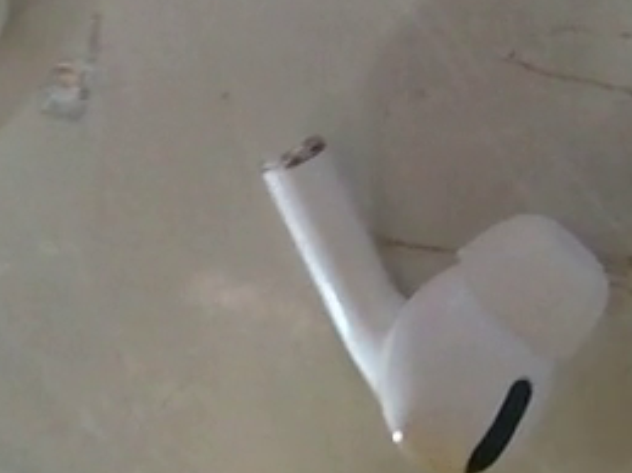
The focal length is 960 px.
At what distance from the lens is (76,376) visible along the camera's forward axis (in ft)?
0.347

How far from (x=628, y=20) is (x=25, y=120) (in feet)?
0.196

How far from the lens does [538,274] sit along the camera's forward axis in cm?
8.1

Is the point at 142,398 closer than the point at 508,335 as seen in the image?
No

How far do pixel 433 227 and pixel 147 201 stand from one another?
29 millimetres

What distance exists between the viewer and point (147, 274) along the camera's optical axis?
3.90 inches

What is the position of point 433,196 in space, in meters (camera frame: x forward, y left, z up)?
(0.086, -0.011, 0.004)

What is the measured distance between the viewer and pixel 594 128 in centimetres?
8.0

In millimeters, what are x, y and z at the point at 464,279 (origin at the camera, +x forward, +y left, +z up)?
(84, -13, -4)

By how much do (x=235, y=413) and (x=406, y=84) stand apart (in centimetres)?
3.9

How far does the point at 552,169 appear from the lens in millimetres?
82

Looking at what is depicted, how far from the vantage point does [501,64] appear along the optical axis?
0.081m

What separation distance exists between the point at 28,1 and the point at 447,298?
51 mm

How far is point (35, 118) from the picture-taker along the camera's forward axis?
0.098 m

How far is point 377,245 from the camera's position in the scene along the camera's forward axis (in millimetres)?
89

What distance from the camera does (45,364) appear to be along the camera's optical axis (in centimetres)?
10.7

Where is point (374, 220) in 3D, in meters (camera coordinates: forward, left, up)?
(0.089, -0.005, 0.001)

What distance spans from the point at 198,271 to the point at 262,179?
1.2 cm
